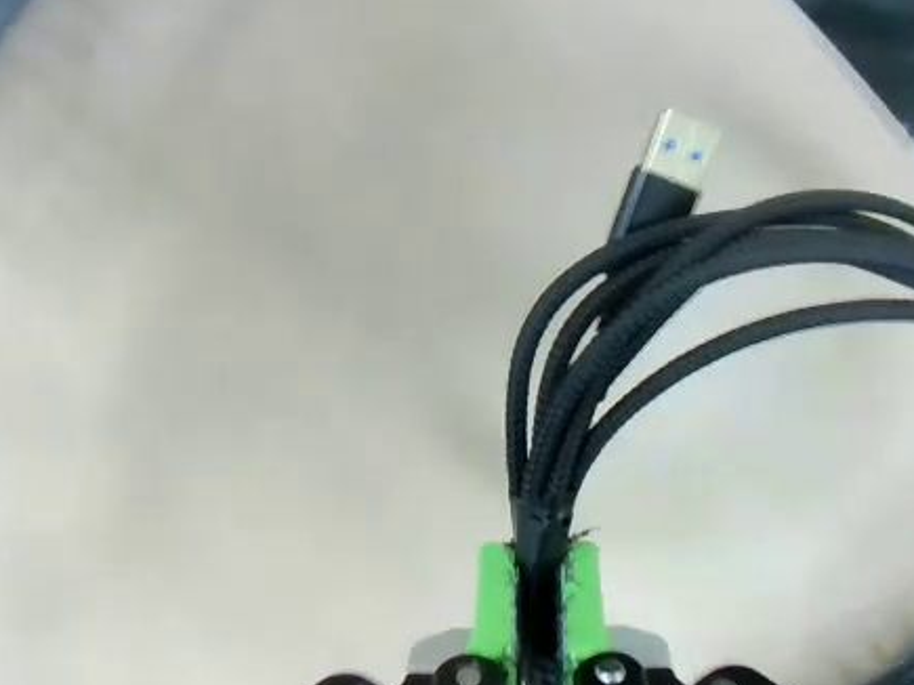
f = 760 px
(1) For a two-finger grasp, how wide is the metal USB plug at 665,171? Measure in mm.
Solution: 12 millimeters
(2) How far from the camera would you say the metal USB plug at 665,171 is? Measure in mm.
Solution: 131 millimeters
